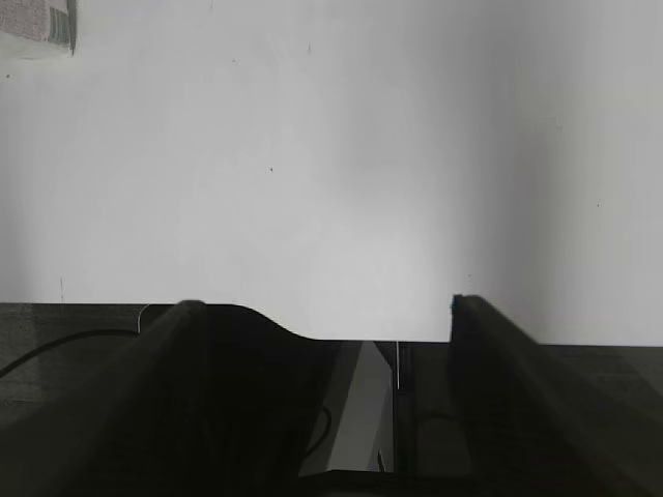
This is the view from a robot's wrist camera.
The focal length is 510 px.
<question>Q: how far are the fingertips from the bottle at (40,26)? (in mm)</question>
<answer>It measures 295 millimetres.</answer>
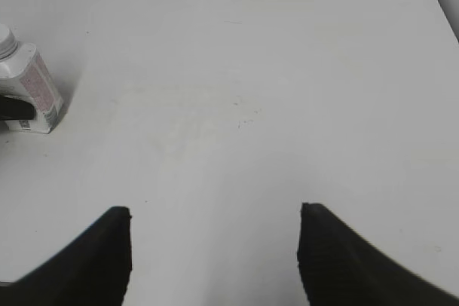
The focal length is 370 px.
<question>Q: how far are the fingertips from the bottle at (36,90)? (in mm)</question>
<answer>It measures 360 millimetres.</answer>
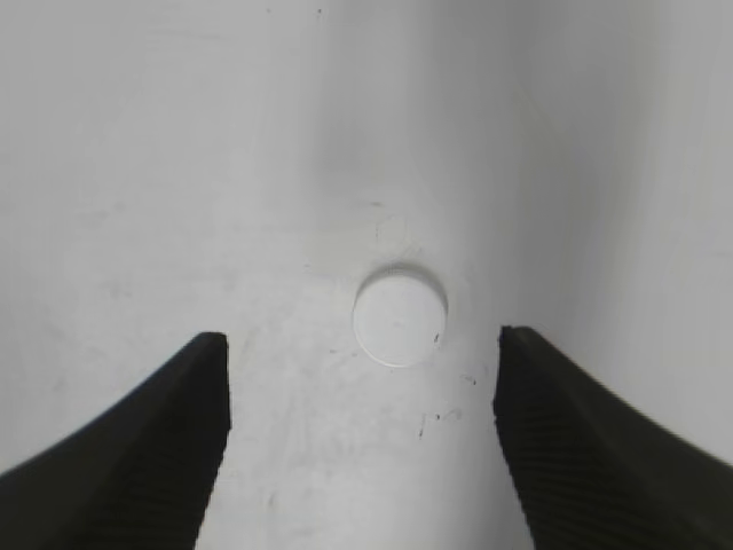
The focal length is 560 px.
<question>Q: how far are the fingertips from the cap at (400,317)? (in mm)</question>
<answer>It measures 103 millimetres.</answer>
